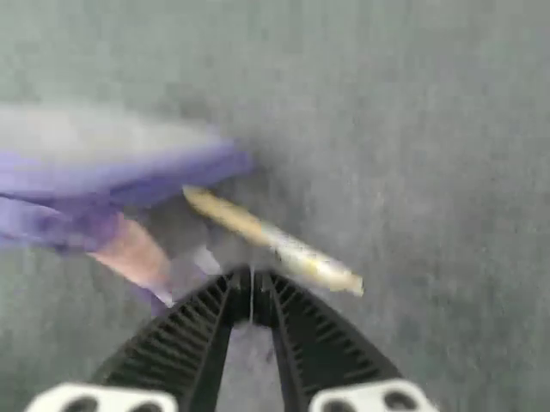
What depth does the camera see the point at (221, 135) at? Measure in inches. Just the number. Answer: 12.0
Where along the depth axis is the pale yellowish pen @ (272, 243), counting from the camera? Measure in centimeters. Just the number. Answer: 27.6
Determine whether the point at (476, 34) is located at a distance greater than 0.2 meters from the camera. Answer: Yep
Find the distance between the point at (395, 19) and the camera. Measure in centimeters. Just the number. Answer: 35.0
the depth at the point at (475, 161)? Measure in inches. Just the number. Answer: 11.9
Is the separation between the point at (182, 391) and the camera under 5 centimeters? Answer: Nope
